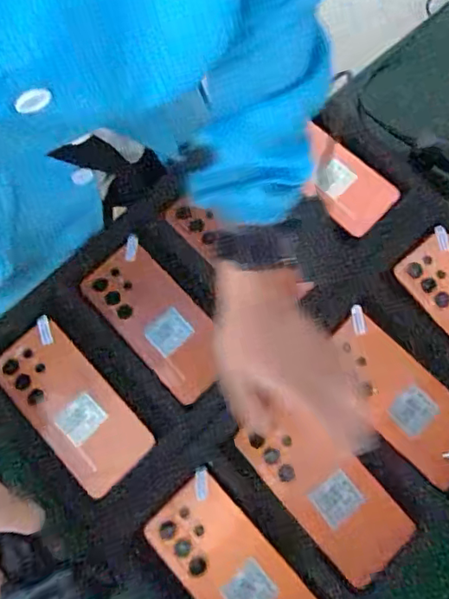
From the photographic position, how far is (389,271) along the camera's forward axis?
565 millimetres

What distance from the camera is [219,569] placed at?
0.497 m

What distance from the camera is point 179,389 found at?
54.1 centimetres

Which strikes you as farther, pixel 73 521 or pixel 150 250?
pixel 150 250

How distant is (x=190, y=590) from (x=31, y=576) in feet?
0.440

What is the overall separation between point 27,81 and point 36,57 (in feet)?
0.058

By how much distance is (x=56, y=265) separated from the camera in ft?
1.931

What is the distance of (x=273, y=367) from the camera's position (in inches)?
17.96

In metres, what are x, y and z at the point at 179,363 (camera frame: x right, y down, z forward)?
(-0.045, 0.064, 0.549)

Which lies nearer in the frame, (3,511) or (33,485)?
(3,511)

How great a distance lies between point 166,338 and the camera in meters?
0.556

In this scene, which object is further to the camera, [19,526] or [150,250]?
[150,250]

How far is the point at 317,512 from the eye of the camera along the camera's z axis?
1.663 ft

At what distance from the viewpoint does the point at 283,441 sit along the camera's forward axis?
51.9cm

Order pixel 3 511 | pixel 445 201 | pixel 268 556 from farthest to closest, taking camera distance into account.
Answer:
pixel 445 201 > pixel 268 556 > pixel 3 511

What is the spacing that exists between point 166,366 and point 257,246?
0.165 meters

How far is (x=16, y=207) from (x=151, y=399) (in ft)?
0.725

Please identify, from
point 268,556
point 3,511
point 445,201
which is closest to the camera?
point 3,511

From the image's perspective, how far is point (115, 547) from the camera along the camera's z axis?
0.503 metres

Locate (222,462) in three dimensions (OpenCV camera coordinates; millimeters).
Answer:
(-1, 152, 521)

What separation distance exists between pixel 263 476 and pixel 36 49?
1.339ft

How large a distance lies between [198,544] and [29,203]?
0.341m

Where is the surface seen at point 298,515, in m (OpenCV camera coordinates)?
(0.069, 0.197, 0.508)
